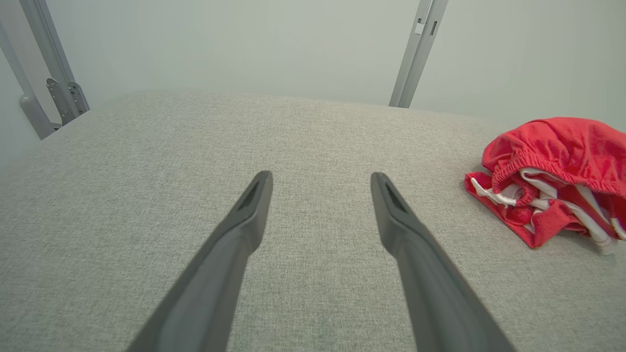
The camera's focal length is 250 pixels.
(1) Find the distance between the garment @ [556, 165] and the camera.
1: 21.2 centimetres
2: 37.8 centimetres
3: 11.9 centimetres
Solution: 1
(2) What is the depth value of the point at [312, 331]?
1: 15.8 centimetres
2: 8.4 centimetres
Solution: 1
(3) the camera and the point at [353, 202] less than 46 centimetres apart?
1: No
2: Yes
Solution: 2
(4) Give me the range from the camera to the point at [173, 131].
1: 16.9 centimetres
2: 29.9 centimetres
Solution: 2
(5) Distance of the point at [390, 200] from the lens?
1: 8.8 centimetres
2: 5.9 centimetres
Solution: 1
